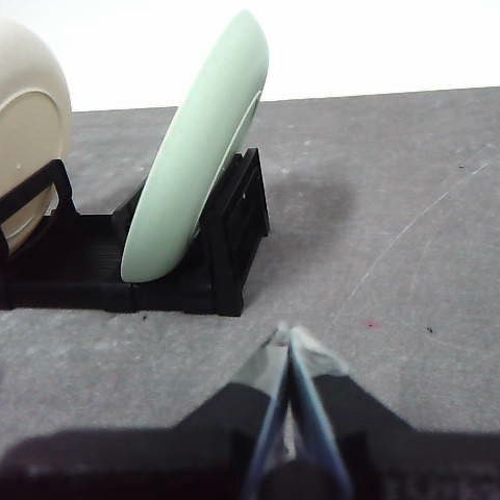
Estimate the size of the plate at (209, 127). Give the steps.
Actual size ≈ 17.4 cm
Opposite edges: (128, 281), (260, 29)
Size in the image = √((260 - 128)² + (281 - 29)²) = 284 px
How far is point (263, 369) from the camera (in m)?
0.102
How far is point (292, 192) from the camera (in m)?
0.479
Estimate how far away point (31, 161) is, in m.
0.372
